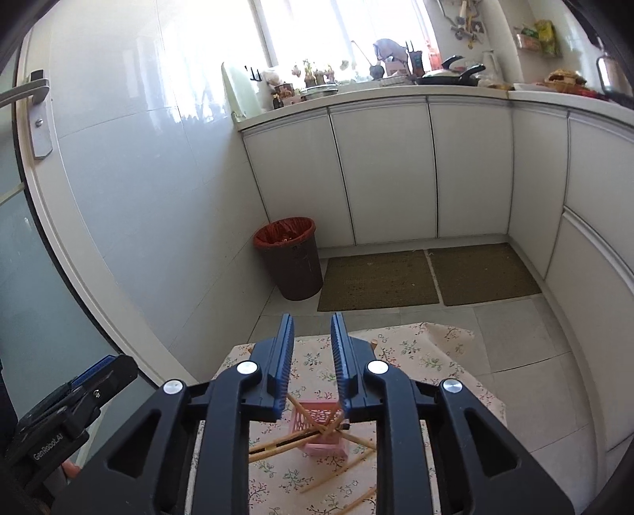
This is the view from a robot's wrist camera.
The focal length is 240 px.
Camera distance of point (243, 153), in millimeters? Roughly 986 millimeters from the viewpoint.
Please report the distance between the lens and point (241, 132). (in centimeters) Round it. Approximately 95 centimeters.
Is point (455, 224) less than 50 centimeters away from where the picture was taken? No
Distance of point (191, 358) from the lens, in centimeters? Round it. 63 centimeters, roughly.
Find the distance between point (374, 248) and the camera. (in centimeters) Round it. Estimated at 119 centimeters.
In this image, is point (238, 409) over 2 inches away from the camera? Yes
